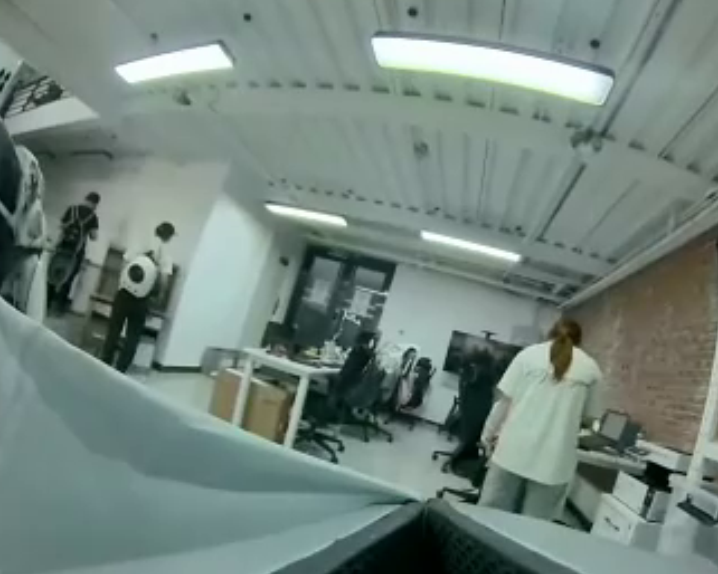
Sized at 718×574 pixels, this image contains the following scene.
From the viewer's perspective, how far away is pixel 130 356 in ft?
10.422

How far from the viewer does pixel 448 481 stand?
2664mm

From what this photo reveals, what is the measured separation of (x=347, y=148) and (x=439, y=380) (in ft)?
9.826

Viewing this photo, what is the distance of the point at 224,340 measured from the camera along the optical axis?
16.103 ft

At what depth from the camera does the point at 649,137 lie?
167.3 cm

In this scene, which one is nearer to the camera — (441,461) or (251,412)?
(251,412)

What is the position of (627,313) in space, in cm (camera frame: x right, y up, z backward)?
(254.1, -18.5, -260.1)

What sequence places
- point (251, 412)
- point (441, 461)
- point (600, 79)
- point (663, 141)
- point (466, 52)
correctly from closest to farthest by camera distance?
point (600, 79)
point (466, 52)
point (663, 141)
point (251, 412)
point (441, 461)

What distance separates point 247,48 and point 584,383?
3.144 metres

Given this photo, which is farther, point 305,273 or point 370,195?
point 305,273

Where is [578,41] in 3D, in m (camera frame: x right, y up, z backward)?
(1.062, 1.356, -1.383)

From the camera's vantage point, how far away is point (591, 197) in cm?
254.2

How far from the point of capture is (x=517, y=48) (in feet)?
4.344

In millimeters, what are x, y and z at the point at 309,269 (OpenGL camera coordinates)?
(-717, 264, -5038)

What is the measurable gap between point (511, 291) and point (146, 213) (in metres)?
5.053

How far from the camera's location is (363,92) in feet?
8.237

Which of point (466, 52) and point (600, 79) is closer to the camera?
point (600, 79)

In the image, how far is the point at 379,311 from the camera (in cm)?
466.4

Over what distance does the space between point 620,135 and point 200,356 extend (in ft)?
16.744

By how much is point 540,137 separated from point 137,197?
5022 millimetres

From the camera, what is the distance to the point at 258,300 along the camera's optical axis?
533.7 cm

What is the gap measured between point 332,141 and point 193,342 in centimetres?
299.3

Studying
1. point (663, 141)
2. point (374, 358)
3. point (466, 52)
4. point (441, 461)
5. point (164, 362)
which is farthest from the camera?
point (164, 362)
